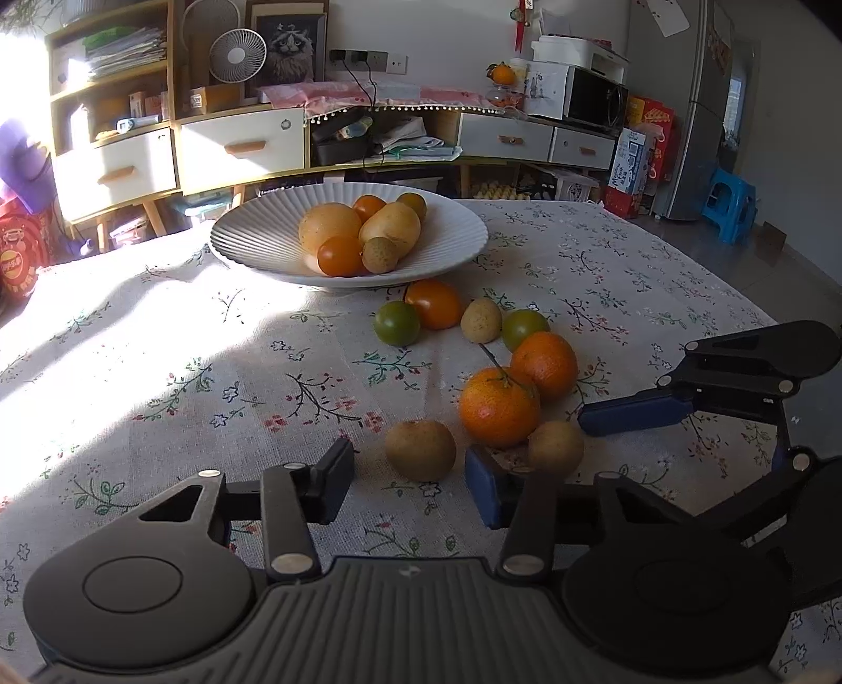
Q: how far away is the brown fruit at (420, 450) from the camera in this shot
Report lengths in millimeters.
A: I'd estimate 147 millimeters.
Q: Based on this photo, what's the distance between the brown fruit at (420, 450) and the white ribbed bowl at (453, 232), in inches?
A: I'd say 7.9 inches.
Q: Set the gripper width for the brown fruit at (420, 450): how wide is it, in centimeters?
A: Just about 2.8 centimeters.
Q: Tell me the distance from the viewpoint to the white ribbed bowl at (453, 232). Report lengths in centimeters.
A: I'd say 29.4 centimeters.
